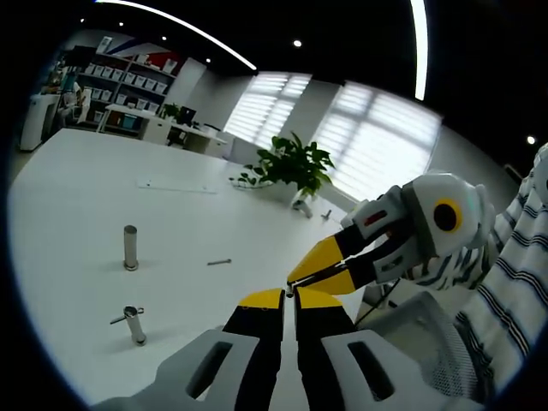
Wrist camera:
Query: Depth check: is pixel [215, 321] in front of pixel [234, 150] from the camera's point of view? Answer yes or no.
Result: yes
Query: what depth is pixel [270, 139] at
Report lengths in m. Round it. Leave out the unit.
Result: 3.2
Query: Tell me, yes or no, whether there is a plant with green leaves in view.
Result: Yes, there is.
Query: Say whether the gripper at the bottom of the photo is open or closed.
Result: The gripper looks closed, with its yellow fingertips together.
Query: Does pixel [157, 127] appear deeper in the image than pixel [217, 103]? Answer yes or no.
Result: no
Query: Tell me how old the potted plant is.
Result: I can't tell the plant's age from this photo.
Query: How far away from the viewer does the spot at [220, 263] sit in m? Round it. Leave out the unit.
Result: 0.3
